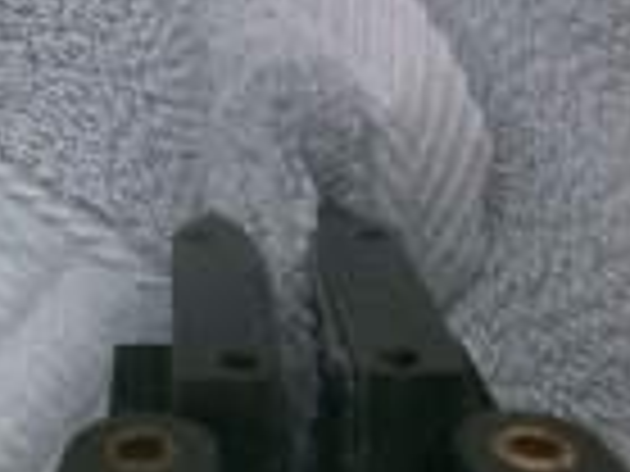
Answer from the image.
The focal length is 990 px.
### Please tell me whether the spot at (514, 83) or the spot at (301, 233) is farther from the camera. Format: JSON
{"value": "spot at (514, 83)"}

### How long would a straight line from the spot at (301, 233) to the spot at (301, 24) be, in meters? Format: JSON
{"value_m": 0.032}

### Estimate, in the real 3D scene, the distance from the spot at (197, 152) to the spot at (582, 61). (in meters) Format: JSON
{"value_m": 0.048}

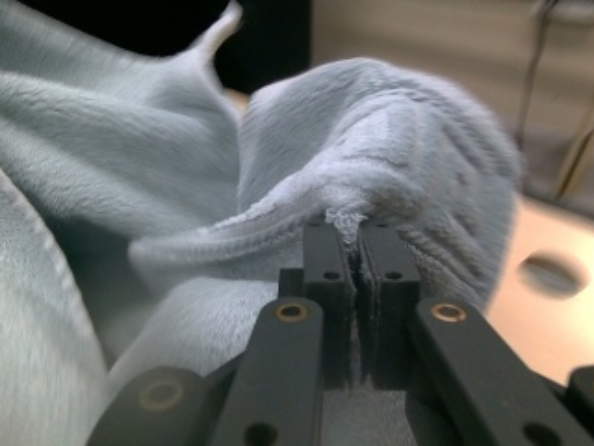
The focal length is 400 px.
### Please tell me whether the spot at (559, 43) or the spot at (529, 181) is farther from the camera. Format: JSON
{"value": "spot at (529, 181)"}

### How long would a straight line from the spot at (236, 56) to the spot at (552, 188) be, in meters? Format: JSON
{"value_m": 1.141}

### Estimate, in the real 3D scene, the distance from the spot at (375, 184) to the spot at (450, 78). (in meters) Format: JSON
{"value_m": 1.389}

